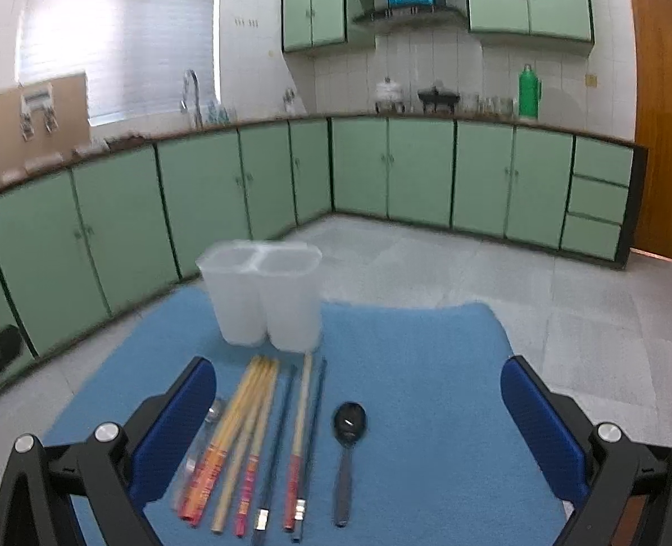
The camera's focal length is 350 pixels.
Weighing the grey tiled floor at (611, 302) against the blue mat at (425, 403) for camera distance, the nearer is the blue mat.
Looking at point (425, 118) and point (371, 432), what sits nearer the lens is point (371, 432).
In this image, the depth of point (344, 4) is roughly 1.98 m.
